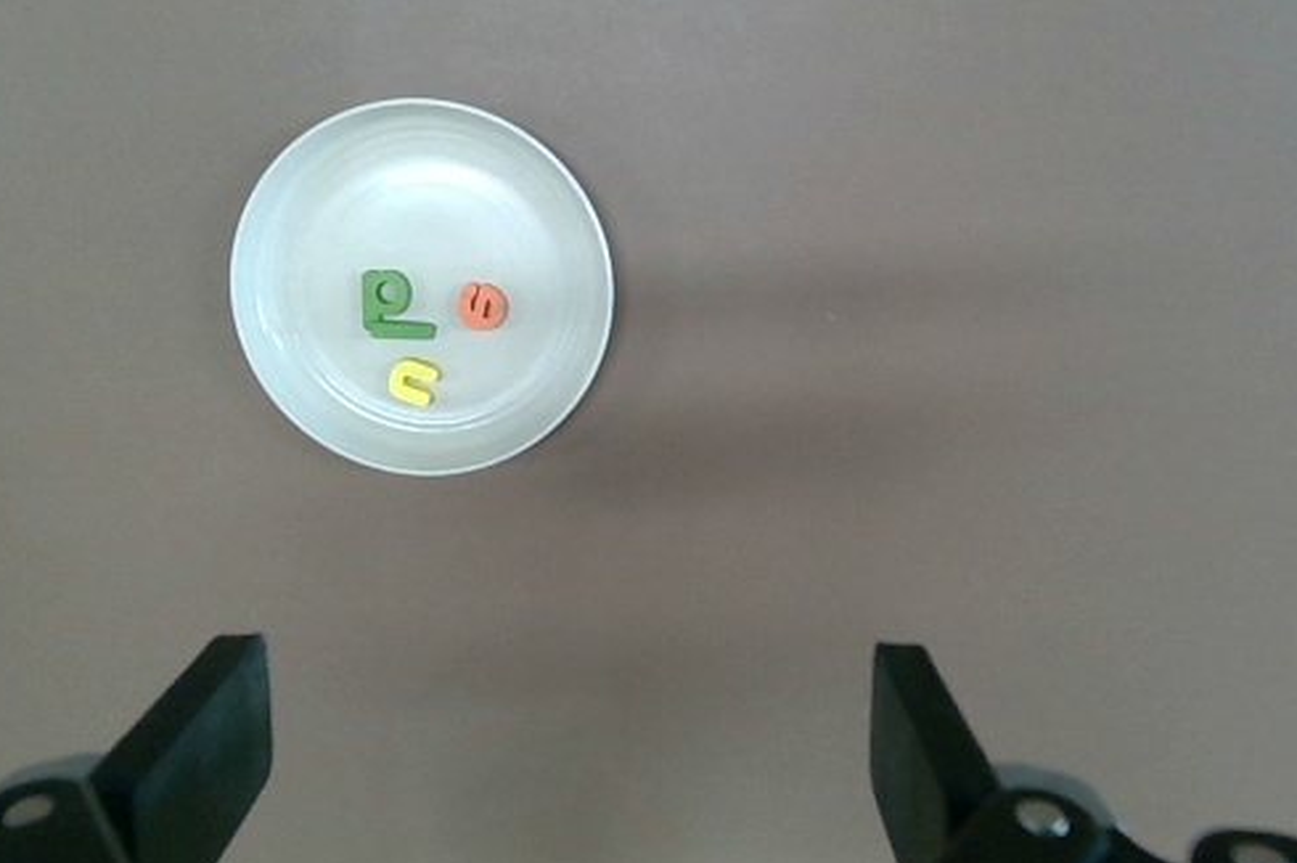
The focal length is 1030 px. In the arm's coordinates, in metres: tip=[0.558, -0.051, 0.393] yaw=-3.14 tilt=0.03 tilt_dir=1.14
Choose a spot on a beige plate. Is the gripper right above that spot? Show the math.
Beige plate: at (300, 221)
Where the gripper would land: (629, 295)
Error right in the image ≈ -0.174 m
Error up in the image ≈ 0.043 m
Image right, in the arm's axes = (cos(yaw), sin(yaw)) = (cos(-3.14), sin(-3.14)) = (-1.000, -0.002)
Image up, in the arm's axes = (-sin(yaw), cos(yaw)) = (0.002, -1.000)
Move = error right × image right + error up × image up = -0.174 × (-1.000, -0.002) + 0.043 × (0.002, -1.000) = (0.174, -0.043) m
New position = tip + move = (0.558, -0.051) + (0.174, -0.043) = (0.732, -0.094) m
Length of the move = √(0.174² + (-0.043)²) = 0.179 m
Lined up (within 0.02 m)? 0.179 ≥ 0.02, so no
